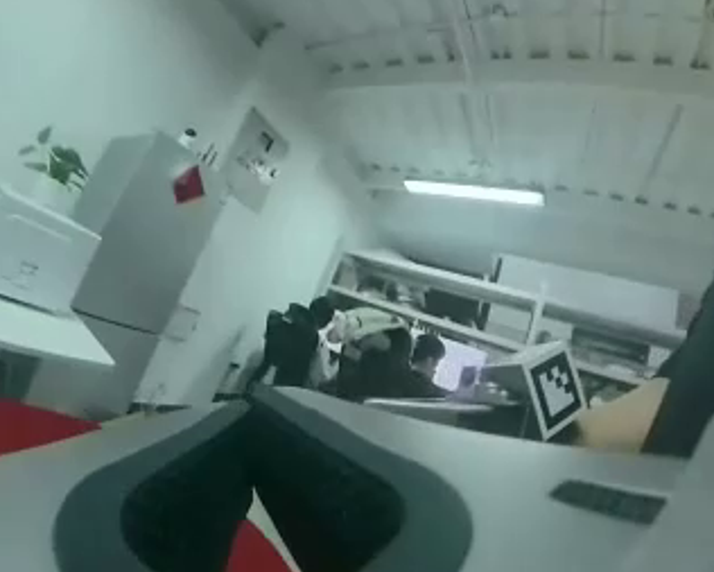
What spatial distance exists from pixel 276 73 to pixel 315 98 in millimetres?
472

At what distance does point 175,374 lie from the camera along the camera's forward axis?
1.969 meters

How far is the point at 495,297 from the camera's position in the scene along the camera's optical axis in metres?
3.072

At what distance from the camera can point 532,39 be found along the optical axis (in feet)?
5.429

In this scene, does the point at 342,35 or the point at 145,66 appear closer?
the point at 145,66

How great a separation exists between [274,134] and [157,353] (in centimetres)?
167.2

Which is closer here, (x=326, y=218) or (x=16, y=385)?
(x=16, y=385)

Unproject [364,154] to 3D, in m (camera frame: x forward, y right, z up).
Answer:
(3.509, 0.129, 1.375)

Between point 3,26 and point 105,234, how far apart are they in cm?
115.3

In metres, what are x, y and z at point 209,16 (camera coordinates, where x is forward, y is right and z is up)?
(1.594, -0.837, 1.708)

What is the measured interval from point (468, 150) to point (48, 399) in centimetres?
333.7

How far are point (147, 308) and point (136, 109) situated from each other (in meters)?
1.117

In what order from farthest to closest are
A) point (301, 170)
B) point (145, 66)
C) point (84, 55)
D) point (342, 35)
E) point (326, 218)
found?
point (326, 218) → point (301, 170) → point (342, 35) → point (145, 66) → point (84, 55)

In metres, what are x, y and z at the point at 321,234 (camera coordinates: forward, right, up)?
(3.195, -0.317, 0.486)

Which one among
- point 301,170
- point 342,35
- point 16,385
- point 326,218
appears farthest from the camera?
point 326,218

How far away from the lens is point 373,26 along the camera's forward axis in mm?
1855

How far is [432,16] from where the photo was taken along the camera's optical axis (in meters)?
1.696

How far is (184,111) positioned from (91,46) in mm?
673

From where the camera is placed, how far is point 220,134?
72.37 inches

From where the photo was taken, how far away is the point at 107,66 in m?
1.179

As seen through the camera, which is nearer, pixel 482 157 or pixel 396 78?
pixel 396 78

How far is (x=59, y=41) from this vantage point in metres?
0.923

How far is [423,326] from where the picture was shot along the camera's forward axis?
10.171ft
